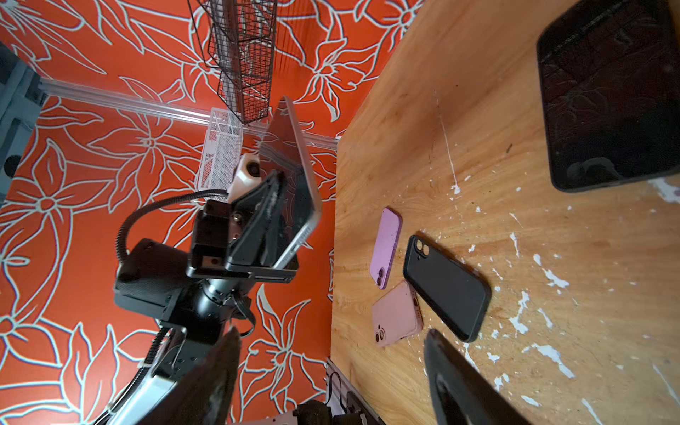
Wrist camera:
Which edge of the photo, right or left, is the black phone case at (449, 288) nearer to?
right

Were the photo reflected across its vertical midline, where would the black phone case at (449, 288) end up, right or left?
left

